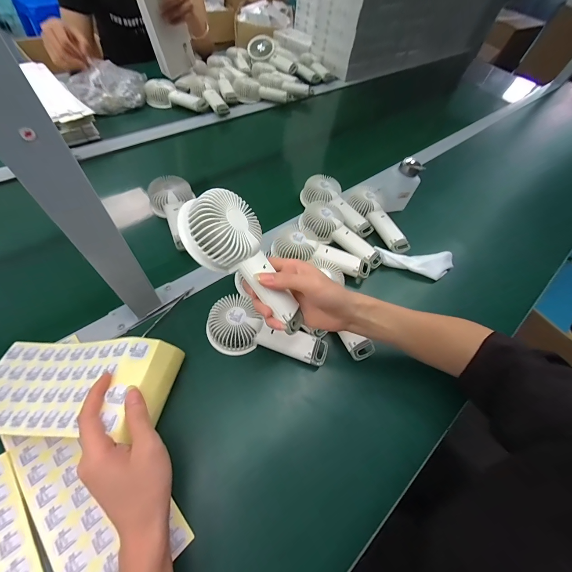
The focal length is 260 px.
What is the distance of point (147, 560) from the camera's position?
0.228m

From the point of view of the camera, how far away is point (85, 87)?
2.085 ft

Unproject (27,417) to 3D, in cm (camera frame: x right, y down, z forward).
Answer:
(-29.3, 14.9, 29.6)

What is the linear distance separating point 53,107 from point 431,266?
848mm

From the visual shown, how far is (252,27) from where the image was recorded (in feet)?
6.037

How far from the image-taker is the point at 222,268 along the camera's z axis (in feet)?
0.908

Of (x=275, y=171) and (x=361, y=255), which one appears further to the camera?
(x=275, y=171)

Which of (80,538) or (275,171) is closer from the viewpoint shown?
(80,538)

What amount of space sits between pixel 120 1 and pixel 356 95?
1.050m

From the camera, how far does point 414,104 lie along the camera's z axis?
4.333 ft

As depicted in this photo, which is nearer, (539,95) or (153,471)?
(153,471)

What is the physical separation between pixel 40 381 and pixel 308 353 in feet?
1.130

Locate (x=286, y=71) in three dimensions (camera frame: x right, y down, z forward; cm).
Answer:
(0.1, -69.8, 85.2)

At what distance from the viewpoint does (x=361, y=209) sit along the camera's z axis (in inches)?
21.77

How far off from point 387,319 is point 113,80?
2.757 feet

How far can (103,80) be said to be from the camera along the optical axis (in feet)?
2.073

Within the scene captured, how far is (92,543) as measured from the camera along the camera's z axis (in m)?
0.270

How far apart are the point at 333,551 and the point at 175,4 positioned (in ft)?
3.559

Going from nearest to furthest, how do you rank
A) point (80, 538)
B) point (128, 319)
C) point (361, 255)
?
1. point (80, 538)
2. point (128, 319)
3. point (361, 255)

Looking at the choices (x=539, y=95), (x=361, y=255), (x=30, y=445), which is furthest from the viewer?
(x=539, y=95)

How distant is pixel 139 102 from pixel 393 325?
0.823 metres

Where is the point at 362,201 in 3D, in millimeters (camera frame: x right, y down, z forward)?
(161, -179, 553)

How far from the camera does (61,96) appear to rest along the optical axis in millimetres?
594
